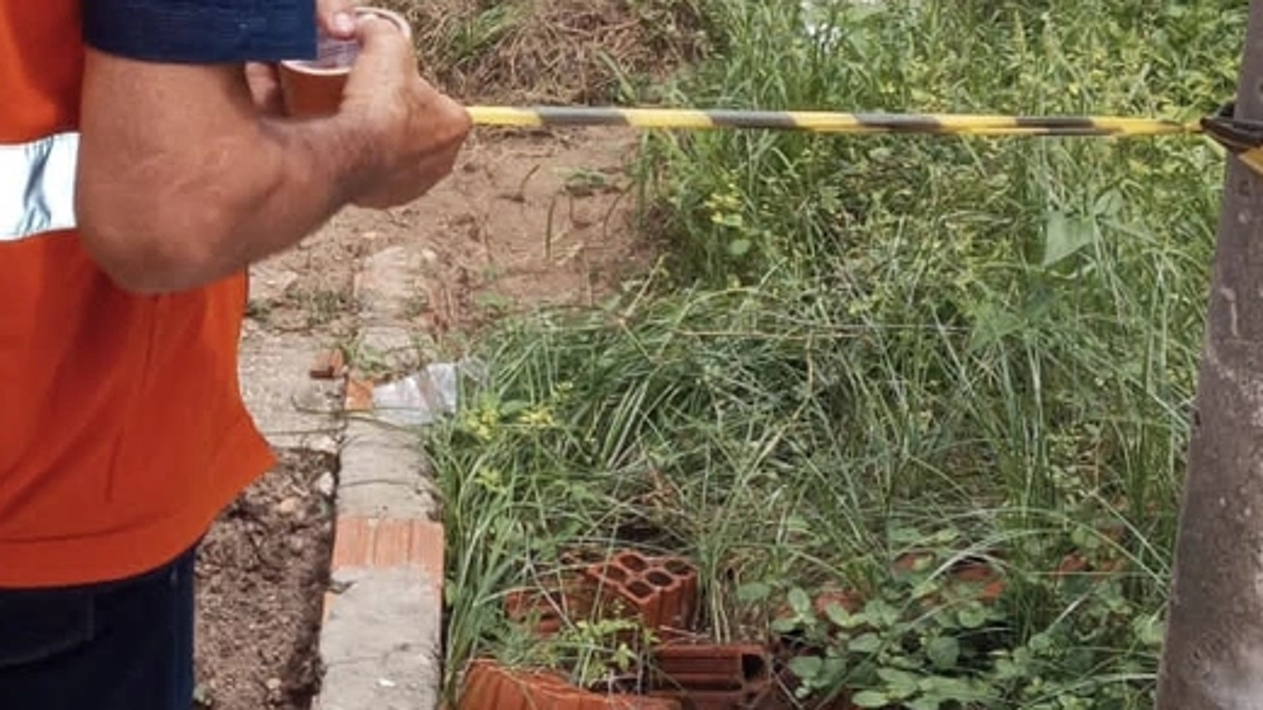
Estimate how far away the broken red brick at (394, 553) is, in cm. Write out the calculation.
Edges: (331, 550), (445, 549)
Physical span ≈ 16.5 cm
Span in pixels = sqrt((445 - 331)^2 + (550 - 549)^2) = 114 px
Focal length ≈ 2180 px
Distance = focal length * physical span / span in pixels = 2180 * 16.5 / 114 = 315.5 cm
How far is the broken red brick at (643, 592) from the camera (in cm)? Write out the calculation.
Edges: (573, 580), (697, 602)
Physical span ≈ 18.0 cm
Span in pixels = sqrt((697 - 573)^2 + (602 - 580)^2) = 126 px
Distance = focal length * physical span / span in pixels = 2180 * 18.0 / 126 = 311.4 cm
